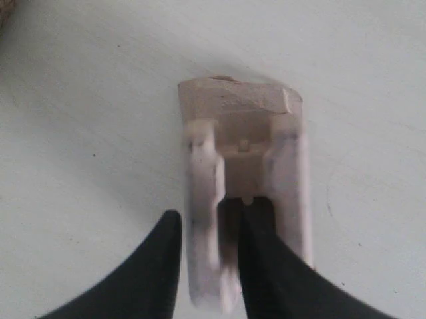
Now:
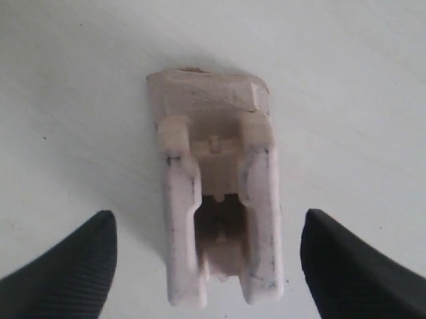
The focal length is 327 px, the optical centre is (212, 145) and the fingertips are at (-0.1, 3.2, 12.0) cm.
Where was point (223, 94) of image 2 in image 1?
[253, 98]
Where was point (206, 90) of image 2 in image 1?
[235, 94]
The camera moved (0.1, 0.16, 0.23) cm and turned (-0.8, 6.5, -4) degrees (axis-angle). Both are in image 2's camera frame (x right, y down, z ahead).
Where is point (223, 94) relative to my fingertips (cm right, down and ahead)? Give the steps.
In image 1: (253, 98)
Lens distortion: small
Without the rotation = (253, 98) rotated by (0.8, -6.5, 4) degrees = (219, 95)
Parallax in x = 219 − 223 = -4 px, too small to triangulate
Depth by eye ≈ 16.1 cm
Right of the camera = (x − centre x) × depth ÷ focal length = (223 − 212) × 16.1 ÷ 327 = 0.5 cm
Down from the camera = (y − centre y) × depth ÷ focal length = (94 − 145) × 16.1 ÷ 327 = -2.5 cm
Offset = (right, down, depth) − fingertips = (0.5, -2.5, 16.1) − (-0.1, 3.2, 12.0) = (0.6, -5.7, 4.1) cm
Would the fingertips close on that exact spot? no
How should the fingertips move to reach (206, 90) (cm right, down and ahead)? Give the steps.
In image 1: (235, 94)
Lens distortion: small
Without the rotation = (235, 94) rotated by (0.8, -6.5, 4) degrees = (202, 90)
Parallax in x = 202 − 206 = -4 px, too small to triangulate
Depth by eye ≈ 16.2 cm
Right of the camera = (x − centre x) × depth ÷ focal length = (206 − 212) × 16.2 ÷ 327 = -0.3 cm
Down from the camera = (y − centre y) × depth ÷ focal length = (90 − 145) × 16.2 ÷ 327 = -2.7 cm
Offset = (right, down, depth) − fingertips = (-0.3, -2.7, 16.2) − (-0.1, 3.2, 12.0) = (-0.2, -5.9, 4.2) cm
Would the fingertips close on that exact spot? no
